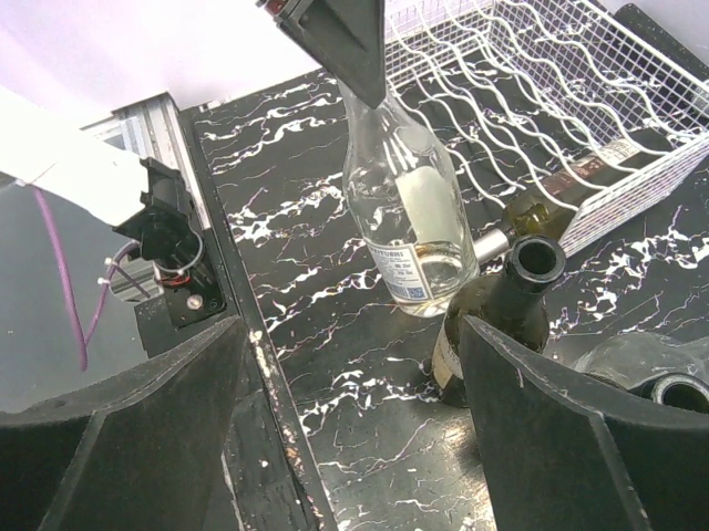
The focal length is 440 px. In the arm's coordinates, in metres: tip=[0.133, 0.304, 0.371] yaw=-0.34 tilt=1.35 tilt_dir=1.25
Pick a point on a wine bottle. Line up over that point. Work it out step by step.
Wine bottle: at (530, 212)
Going straight down, the gripper lands at: (382, 443)
Error right in the image ~ 0.178 m
Error up in the image ~ 0.237 m
Image right, in the arm's axes = (cos(yaw), sin(yaw)) = (cos(-0.34), sin(-0.34)) = (0.943, -0.333)
Image up, in the arm's axes = (-sin(yaw), cos(yaw)) = (0.333, 0.943)
Move = error right * image right + error up * image up = 0.178 * (0.943, -0.333) + 0.237 * (0.333, 0.943) = (0.247, 0.164) m
New position = tip + move = (0.133, 0.304) + (0.247, 0.164) = (0.380, 0.468) m
Length of the move = sqrt(0.247**2 + 0.164**2) = 0.296 m
Lined up before the move (within 0.02 m)? 0.296 >= 0.02, so no
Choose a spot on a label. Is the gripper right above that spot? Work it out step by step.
Label: at (397, 262)
Going straight down, the gripper lands at: (382, 443)
Error right in the image ~ 0.021 m
Error up in the image ~ 0.121 m
Image right, in the arm's axes = (cos(yaw), sin(yaw)) = (cos(-0.34), sin(-0.34)) = (0.943, -0.333)
Image up, in the arm's axes = (-sin(yaw), cos(yaw)) = (0.333, 0.943)
Move = error right * image right + error up * image up = 0.021 * (0.943, -0.333) + 0.121 * (0.333, 0.943) = (0.060, 0.107) m
New position = tip + move = (0.133, 0.304) + (0.060, 0.107) = (0.193, 0.411) m
Length of the move = sqrt(0.060**2 + 0.107**2) = 0.123 m
Lined up (within 0.02 m)? 0.123 >= 0.02, so no
